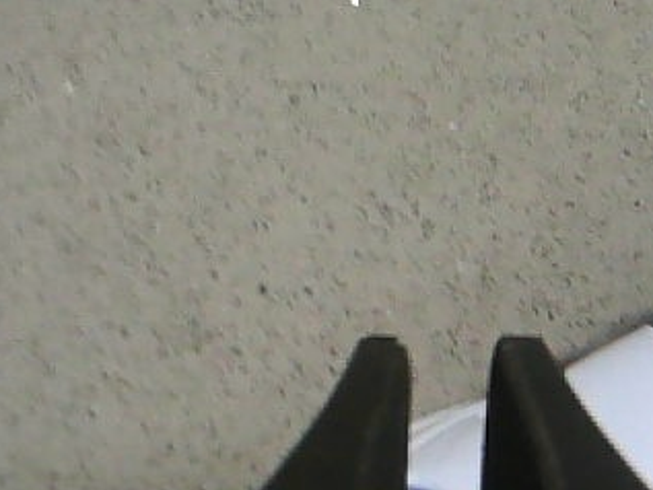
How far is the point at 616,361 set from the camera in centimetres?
28.3

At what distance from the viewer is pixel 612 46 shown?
0.438 meters

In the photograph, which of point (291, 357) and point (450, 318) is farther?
point (450, 318)

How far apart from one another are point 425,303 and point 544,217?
0.066 meters

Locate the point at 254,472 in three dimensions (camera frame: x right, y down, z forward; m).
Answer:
(-0.019, 0.061, 0.290)

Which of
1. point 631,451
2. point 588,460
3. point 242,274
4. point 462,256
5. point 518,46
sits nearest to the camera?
point 588,460

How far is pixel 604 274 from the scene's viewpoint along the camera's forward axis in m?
0.362

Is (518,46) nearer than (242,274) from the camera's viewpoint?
No

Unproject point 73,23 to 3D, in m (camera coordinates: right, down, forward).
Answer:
(-0.087, -0.077, 0.360)

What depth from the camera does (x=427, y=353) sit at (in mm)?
325

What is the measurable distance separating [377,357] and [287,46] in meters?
0.289

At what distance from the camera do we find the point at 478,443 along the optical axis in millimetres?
264

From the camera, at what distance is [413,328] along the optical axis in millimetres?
328

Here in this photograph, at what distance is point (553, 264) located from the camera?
0.358 m

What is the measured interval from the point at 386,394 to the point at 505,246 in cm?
26.6

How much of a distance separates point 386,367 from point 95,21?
288mm

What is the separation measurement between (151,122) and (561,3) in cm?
20.3

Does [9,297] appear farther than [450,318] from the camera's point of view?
No

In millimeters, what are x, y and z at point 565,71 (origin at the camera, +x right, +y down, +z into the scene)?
(101, -73, 420)

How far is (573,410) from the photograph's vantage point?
0.095 m

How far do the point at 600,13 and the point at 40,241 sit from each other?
0.270m

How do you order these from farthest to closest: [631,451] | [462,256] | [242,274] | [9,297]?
1. [462,256]
2. [242,274]
3. [9,297]
4. [631,451]

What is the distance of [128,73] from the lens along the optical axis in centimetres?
35.4
